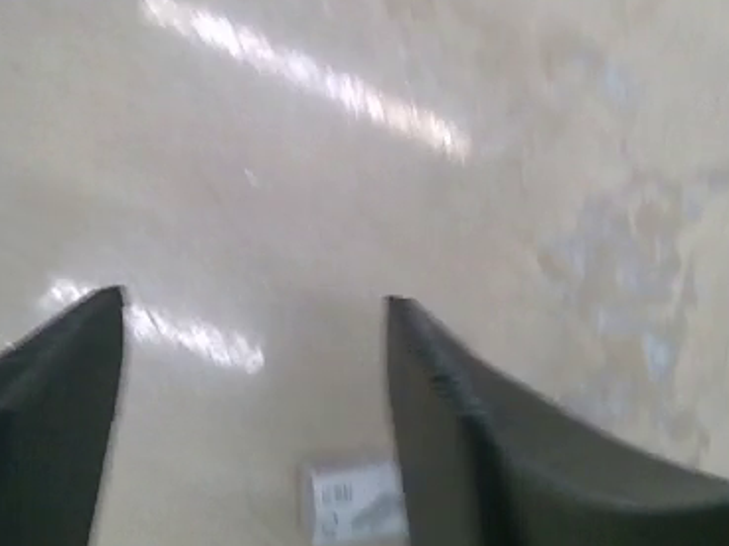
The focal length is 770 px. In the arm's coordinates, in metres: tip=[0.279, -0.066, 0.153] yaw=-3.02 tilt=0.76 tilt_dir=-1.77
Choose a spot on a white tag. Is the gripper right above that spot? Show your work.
White tag: at (352, 497)
Spot straight below the gripper: (158, 198)
Error right in the image ≈ 0.075 m
Error up in the image ≈ -0.123 m
Image right, in the arm's axes = (cos(yaw), sin(yaw)) = (cos(-3.02), sin(-3.02)) = (-0.993, -0.121)
Image up, in the arm's axes = (-sin(yaw), cos(yaw)) = (0.121, -0.993)
Move = error right × image right + error up × image up = 0.075 × (-0.993, -0.121) + (-0.123) × (0.121, -0.993) = (-0.089, 0.113) m
Goal = tip + move = (0.279, -0.066) + (-0.089, 0.113) = (0.190, 0.047) m
Distance to move = √((-0.089)² + 0.113²) = 0.144 m
Lined up (within 0.02 m)? 0.144 ≥ 0.02, so no
